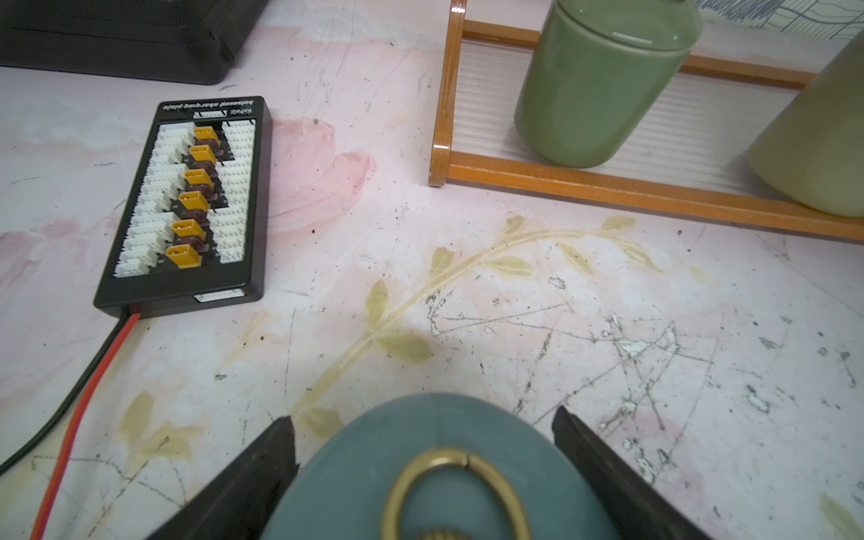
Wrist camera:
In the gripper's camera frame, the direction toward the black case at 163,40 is up.
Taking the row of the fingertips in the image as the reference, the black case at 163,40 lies above it.
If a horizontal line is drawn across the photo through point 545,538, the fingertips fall above it.
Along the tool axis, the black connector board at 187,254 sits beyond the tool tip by 2.9 inches.
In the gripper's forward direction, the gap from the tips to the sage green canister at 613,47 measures 4.2 inches.
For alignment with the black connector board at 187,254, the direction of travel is left.
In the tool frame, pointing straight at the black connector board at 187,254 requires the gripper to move up.
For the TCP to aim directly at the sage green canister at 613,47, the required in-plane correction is 3.5 inches right and 4.3 inches up.
